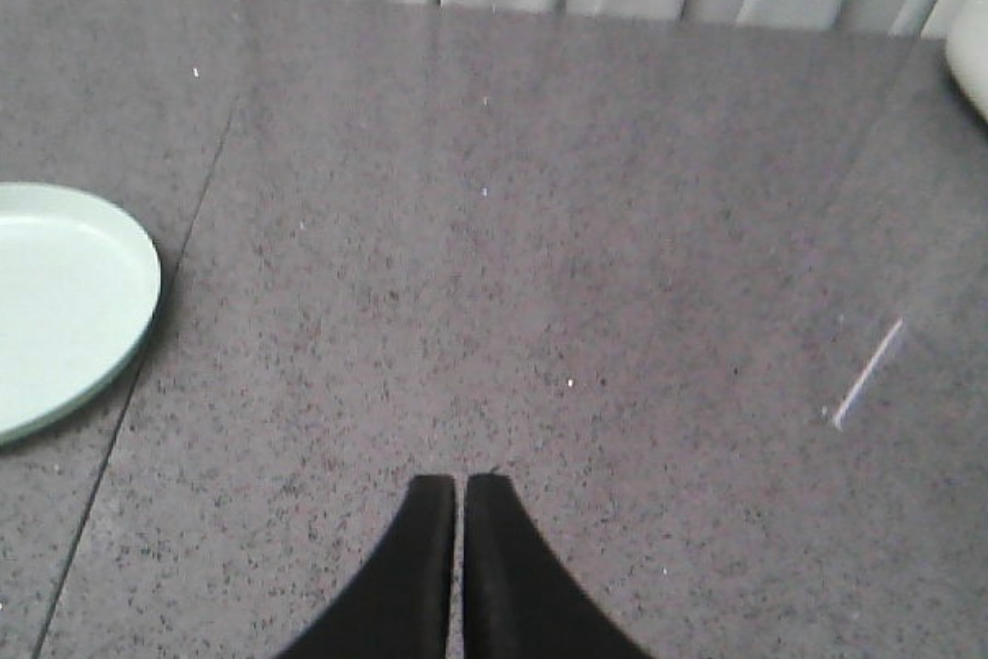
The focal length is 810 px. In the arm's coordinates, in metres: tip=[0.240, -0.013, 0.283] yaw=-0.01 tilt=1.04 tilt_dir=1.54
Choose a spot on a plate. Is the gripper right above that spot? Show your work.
Plate: at (22, 312)
Where the gripper would land: below the picture
Offset right in the picture ≈ -0.215 m
Offset up in the picture ≈ 0.217 m
Picture right, in the arm's axes = (cos(yaw), sin(yaw)) = (cos(-0.01), sin(-0.01)) = (1.000, -0.010)
Picture up, in the arm's axes = (-sin(yaw), cos(yaw)) = (0.010, 1.000)
Move = offset right × picture right + offset up × picture up = -0.215 × (1.000, -0.010) + 0.217 × (0.010, 1.000) = (-0.213, 0.219) m
Target = tip + move = (0.240, -0.013) + (-0.213, 0.219) = (0.027, 0.206) m
Length of the move = √((-0.213)² + 0.219²) = 0.305 m
Lined up (within 0.02 m)? 0.305 ≥ 0.02, so no
